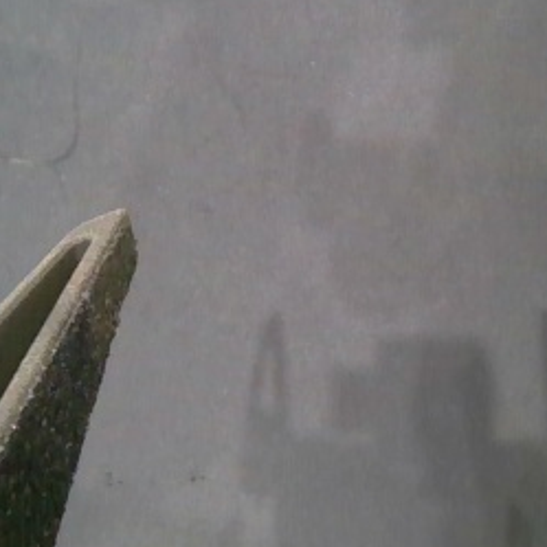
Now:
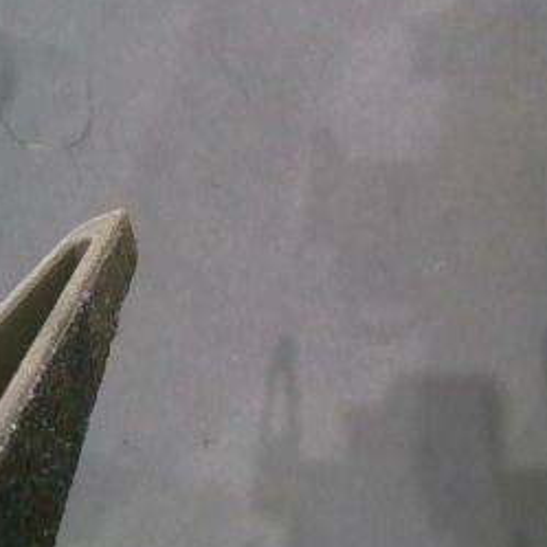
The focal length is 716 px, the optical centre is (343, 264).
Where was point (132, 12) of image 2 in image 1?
[123, 18]
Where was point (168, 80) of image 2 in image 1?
[159, 94]
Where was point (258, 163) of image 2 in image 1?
[253, 187]
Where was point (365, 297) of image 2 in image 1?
[363, 333]
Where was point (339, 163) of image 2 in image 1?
[339, 190]
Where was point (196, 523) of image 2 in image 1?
out of view
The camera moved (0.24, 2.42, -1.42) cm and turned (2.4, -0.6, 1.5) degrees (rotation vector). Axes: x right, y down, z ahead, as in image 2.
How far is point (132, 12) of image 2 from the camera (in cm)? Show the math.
In image 1: (123, 18)
Lens distortion: small
Corrected for the turn = (123, 18) rotated by (-2.4, 0.6, -1.5) degrees = (128, 57)
Disparity in y = 57 - 12 = 45 px
Pixels from centre = 57 - 264 = -207 px
Depth = (focal length * move down - pixels from centre * move ahead) / disparity = (716 * 2.42 - (-207) * (-1.42)) / 45 = (1732.72 - 293.94) / 45 = 1438.78 / 45 = 32.0 cm
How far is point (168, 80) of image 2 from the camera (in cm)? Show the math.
In image 1: (159, 94)
Lens distortion: small
Corrected for the turn = (159, 94) rotated by (-2.4, 0.6, -1.5) degrees = (165, 130)
Disparity in y = 130 - 80 = 50 px
Pixels from centre = 130 - 264 = -134 px
Depth = (focal length * move down - pixels from centre * move ahead) / disparity = (716 * 2.42 - (-134) * (-1.42)) / 50 = (1732.72 - 190.28) / 50 = 1542.44 / 50 = 30.8 cm
